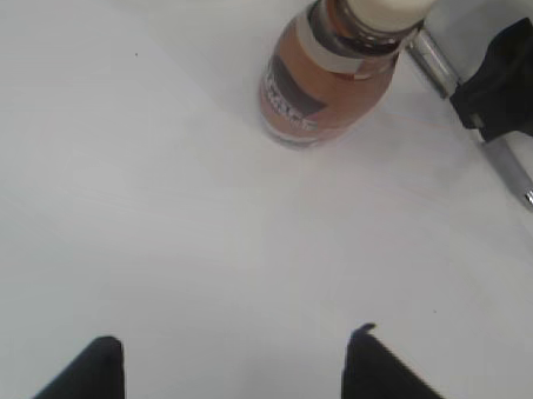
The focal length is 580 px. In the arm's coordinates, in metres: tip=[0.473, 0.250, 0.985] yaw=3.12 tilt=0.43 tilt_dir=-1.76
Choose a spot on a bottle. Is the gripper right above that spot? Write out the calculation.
Bottle: pixel (330, 72)
Going straight down, the gripper lands at: (202, 299)
Gap right in the picture: about 0.050 m
Gap up in the picture: about 0.103 m
Picture right, in the arm's axes = (cos(yaw), sin(yaw)) = (cos(3.12), sin(3.12)) = (-1.000, 0.022)
Picture up, in the arm's axes = (-sin(yaw), cos(yaw)) = (-0.022, -1.000)
Move = gap right * picture right + gap up * picture up = 0.050 * (-1.000, 0.022) + 0.103 * (-0.022, -1.000) = (-0.052, -0.102) m
Goal = tip + move = (0.473, 0.250) + (-0.052, -0.102) = (0.421, 0.148) m
Distance to move = sqrt((-0.052)^2 + (-0.102)^2) = 0.114 m
Lined up (within 0.02 m)? 0.114 >= 0.02, so no
